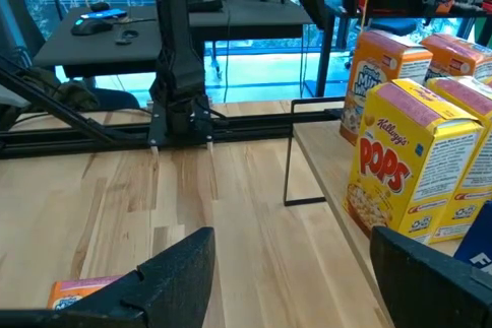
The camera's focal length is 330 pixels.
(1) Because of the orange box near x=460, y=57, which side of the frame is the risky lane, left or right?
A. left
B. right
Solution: B
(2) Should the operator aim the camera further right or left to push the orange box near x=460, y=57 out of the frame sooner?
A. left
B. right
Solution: A
